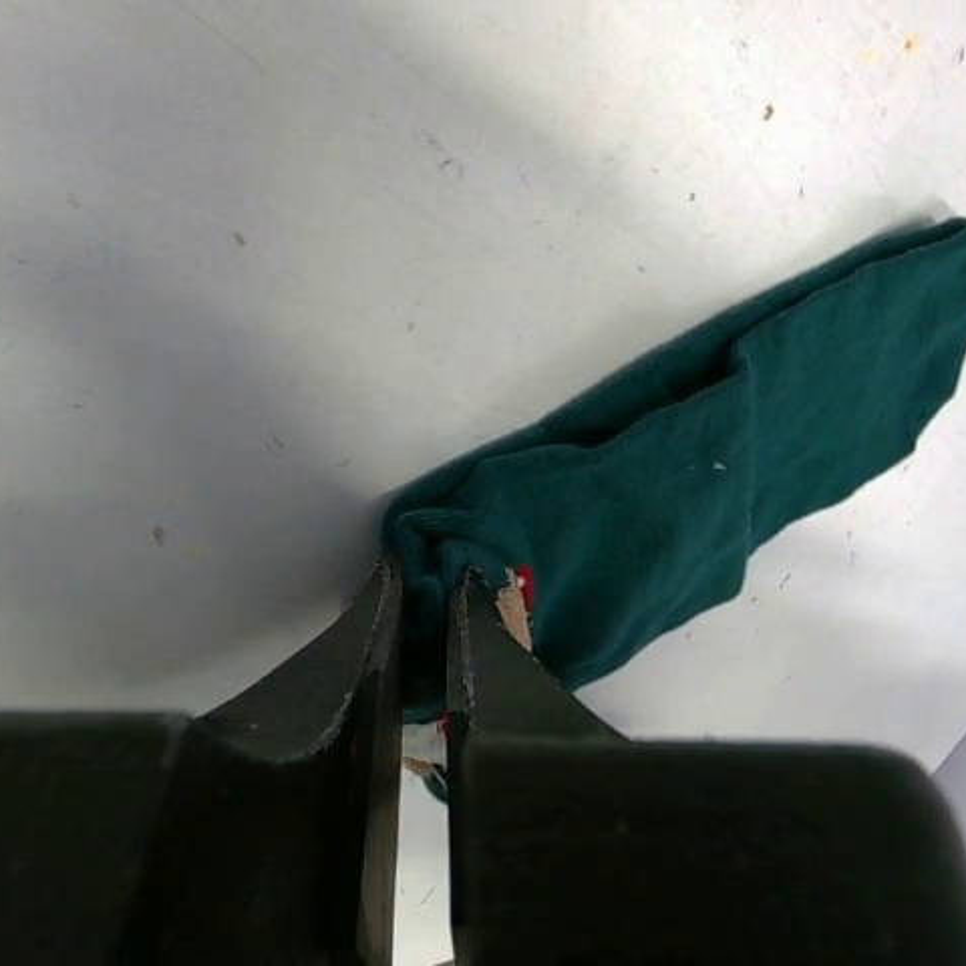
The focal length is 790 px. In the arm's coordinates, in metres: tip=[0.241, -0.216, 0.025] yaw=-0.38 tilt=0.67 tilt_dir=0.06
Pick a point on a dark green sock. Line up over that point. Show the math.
Dark green sock: pixel (636, 498)
Spot straight below the gripper: (405, 552)
Offset right in the image ≈ 0.057 m
Offset up in the image ≈ -0.005 m, after correcting for the viewing angle (in raw pixels, the point is above the landing spot)
Image right, in the arm's axes = (cos(yaw), sin(yaw)) = (cos(-0.38), sin(-0.38)) = (0.929, -0.371)
Image up, in the arm's axes = (-sin(yaw), cos(yaw)) = (0.371, 0.929)
Move = offset right · image right + offset up · image up = 0.057 · (0.929, -0.371) + (-0.005) · (0.371, 0.929) = (0.051, -0.026) m
Target = tip + move = (0.241, -0.216) + (0.051, -0.026) = (0.292, -0.242) m
Length of the move = √(0.051² + (-0.026)²) = 0.057 m
Lined up to begin with (within 0.02 m)? 0.057 ≥ 0.02, so no
